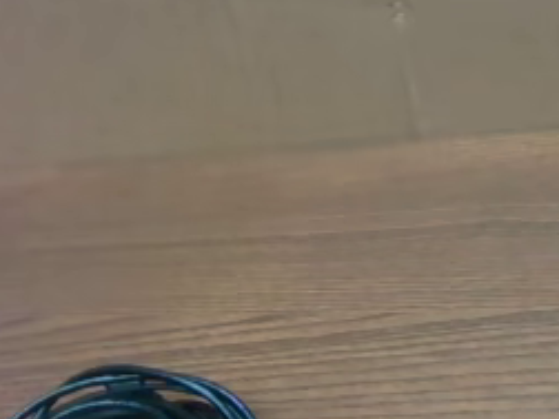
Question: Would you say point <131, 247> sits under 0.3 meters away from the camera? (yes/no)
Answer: no

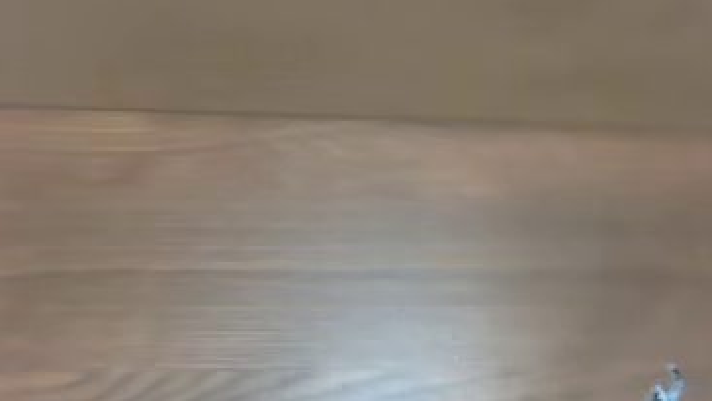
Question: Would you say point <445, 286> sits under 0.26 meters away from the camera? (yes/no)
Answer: no

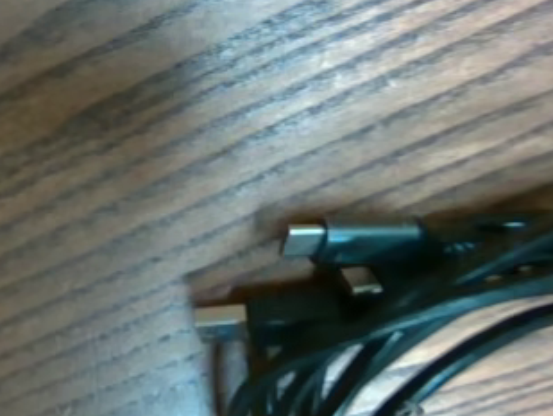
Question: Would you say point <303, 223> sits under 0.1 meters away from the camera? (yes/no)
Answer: no

